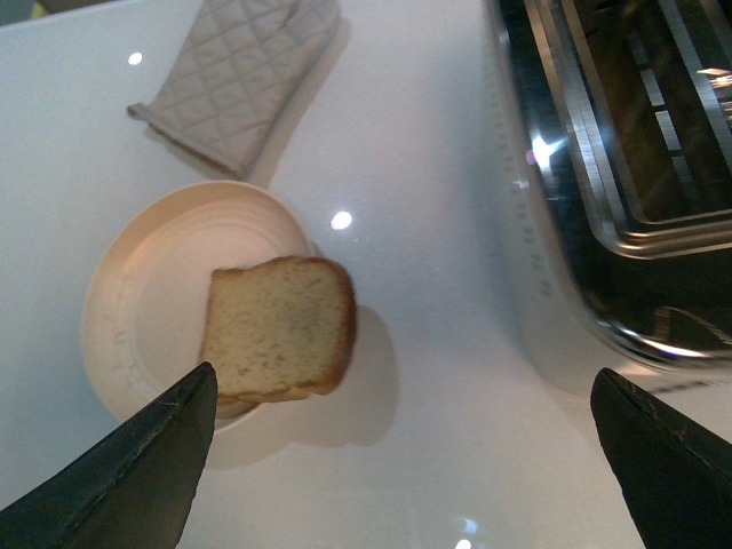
**Distance from the end of the fingers to the plate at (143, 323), please.**
About 378 mm from the plate.

**Left or right of the claw is the bread?**
Pretty sure it's left.

**Report the distance the bread lies ahead of the fingertips along the gripper's heading.**
207 mm along the approach axis.

